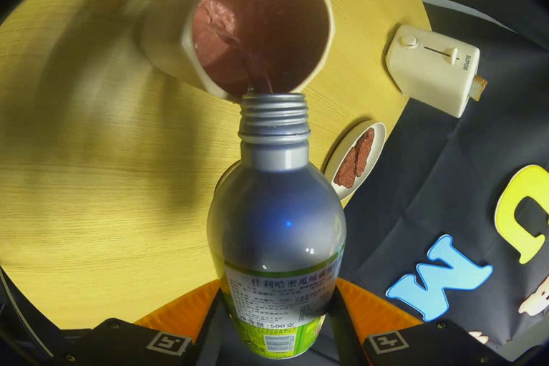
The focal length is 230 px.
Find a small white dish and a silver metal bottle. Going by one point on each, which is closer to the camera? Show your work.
Small white dish: at (369, 124), depth ≈ 40.9 cm
Silver metal bottle: at (277, 217), depth ≈ 8.1 cm
Comparison: 8.1 < 40.9
Closer to the camera: silver metal bottle
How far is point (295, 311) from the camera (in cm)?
9.7
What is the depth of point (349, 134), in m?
0.40
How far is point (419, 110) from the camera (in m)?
0.61
